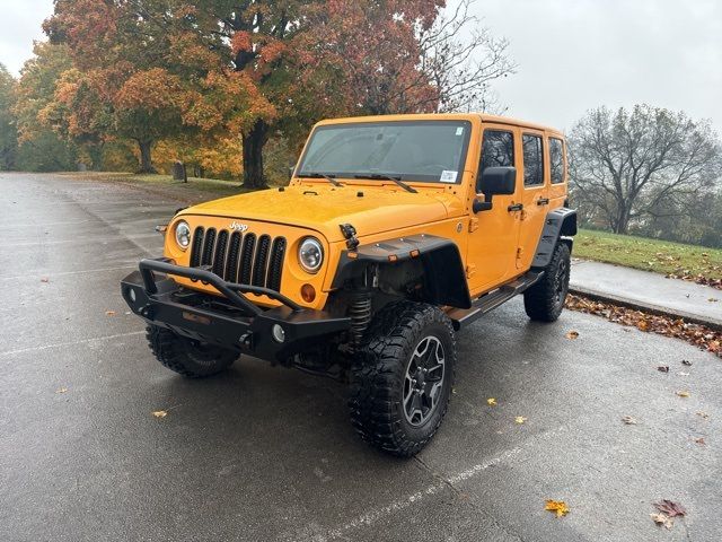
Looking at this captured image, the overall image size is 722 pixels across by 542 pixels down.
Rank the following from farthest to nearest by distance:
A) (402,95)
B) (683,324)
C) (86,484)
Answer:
(402,95) → (683,324) → (86,484)

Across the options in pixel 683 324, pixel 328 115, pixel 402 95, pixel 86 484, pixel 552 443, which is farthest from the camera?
pixel 328 115

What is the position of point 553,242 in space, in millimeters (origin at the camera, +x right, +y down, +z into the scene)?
(1969, -294, 5035)

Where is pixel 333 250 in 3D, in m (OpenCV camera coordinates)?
(-0.15, -0.11, 2.65)

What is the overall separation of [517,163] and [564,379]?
1.93 meters

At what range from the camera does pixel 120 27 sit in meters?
16.6

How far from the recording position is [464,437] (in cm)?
330

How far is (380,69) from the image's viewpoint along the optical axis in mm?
11164

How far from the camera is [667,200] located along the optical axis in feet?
136

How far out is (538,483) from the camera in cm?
283

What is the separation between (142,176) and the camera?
31594 millimetres

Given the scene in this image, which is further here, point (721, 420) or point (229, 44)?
point (229, 44)

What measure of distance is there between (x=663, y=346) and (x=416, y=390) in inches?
137

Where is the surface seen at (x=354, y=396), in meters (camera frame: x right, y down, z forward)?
(-0.04, 0.73, 2.85)

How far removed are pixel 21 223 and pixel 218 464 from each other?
12.7 m

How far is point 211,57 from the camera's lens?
1546 cm

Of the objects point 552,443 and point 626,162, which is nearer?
point 552,443

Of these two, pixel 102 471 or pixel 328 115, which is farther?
pixel 328 115

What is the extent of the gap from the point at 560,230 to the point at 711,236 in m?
47.5

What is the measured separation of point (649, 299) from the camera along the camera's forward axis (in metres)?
6.53

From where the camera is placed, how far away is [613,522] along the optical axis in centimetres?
255

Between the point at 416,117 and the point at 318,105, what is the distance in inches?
458

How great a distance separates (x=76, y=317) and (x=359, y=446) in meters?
4.01
